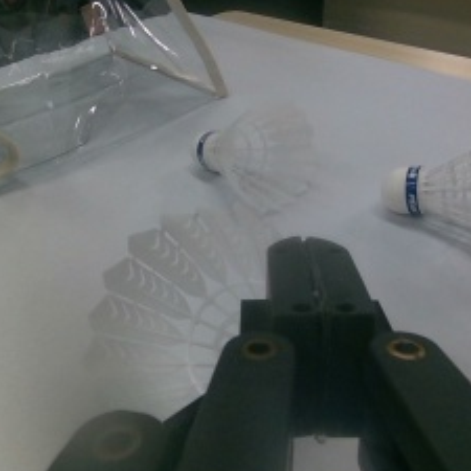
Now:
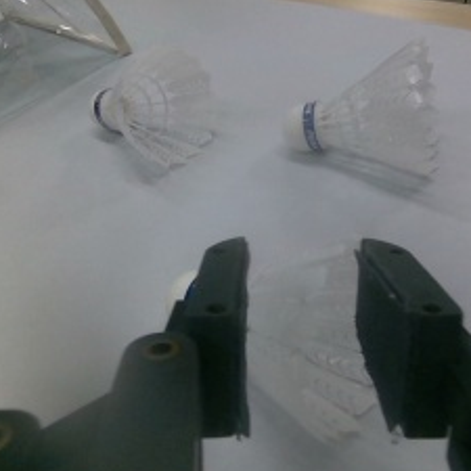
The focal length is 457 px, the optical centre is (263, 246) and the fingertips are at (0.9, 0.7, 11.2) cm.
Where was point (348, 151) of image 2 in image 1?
[447, 218]
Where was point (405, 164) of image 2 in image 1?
out of view
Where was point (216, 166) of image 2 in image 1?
[309, 216]
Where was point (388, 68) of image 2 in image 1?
out of view
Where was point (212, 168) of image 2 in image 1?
[305, 218]
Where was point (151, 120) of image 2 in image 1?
[249, 165]
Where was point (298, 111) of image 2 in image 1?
[400, 174]
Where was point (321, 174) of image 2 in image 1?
[417, 238]
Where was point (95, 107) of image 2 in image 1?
[198, 147]
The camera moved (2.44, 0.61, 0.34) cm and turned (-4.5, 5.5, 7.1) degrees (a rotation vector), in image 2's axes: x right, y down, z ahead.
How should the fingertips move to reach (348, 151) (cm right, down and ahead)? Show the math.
Match in image 1: (447, 218)
Lens distortion: small
With the camera's turn undone = (447, 218) rotated by (4.5, -5.5, -7.1) degrees = (392, 164)
Disparity in x = 392 - 348 = 44 px
Pixels from centre = 392 - 263 = 129 px
Depth = (focal length * move right - pixels from centre * move ahead) / disparity = (457 * 2.44 - 129 * 0.34) / 44 = (1115.08 - 43.86) / 44 = 1071.22 / 44 = 24.3 cm
Right of the camera = (x - centre x) * depth / focal length = (348 - 263) * 24.3 / 457 = 4.5 cm
Down from the camera = (y - centre y) * depth / focal length = (151 - 246) * 24.3 / 457 = -5.1 cm
From the fingertips = (right, down, depth) - fingertips = (4.5, -5.1, 24.3) - (0.9, 0.7, 11.2) = (3.6, -5.8, 13.1) cm
Between the fingers? no
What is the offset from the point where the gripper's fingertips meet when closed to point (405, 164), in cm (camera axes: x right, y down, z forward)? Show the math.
Match in image 1: out of view, so can't triangulate
Depth by eye ≈ 22.0 cm
Right of the camera = (x - centre x) * depth / focal length = (405 - 263) * 22.0 / 457 = 6.8 cm
Down from the camera = (y - centre y) * depth / focal length = (164 - 246) * 22.0 / 457 = -3.9 cm
From the fingertips = (right, down, depth) - fingertips = (6.8, -3.9, 22.0) - (0.9, 0.7, 11.2) = (5.9, -4.6, 10.8) cm
Between the fingers? no
